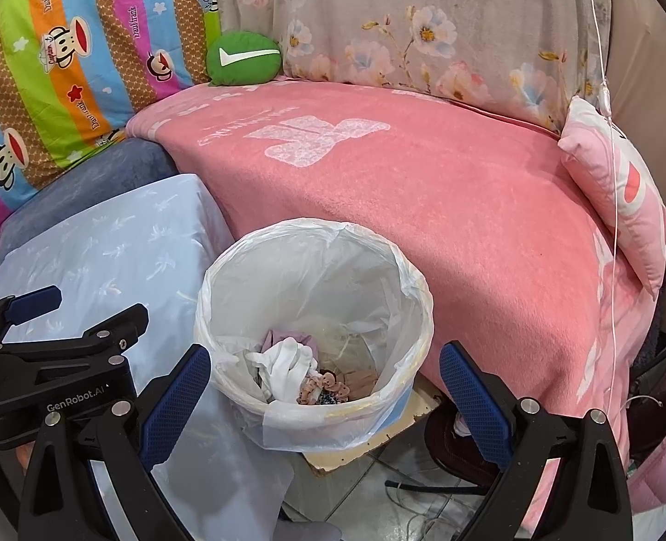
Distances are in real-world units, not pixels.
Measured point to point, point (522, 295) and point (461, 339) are 94 mm apart.
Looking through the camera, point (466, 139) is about 519 mm away.
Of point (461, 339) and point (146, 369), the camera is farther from point (461, 339).
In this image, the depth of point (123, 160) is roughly 682 mm.
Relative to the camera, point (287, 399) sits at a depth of 349 mm.
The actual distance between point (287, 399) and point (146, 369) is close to 186 mm.
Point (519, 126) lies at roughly 619 mm from the camera.
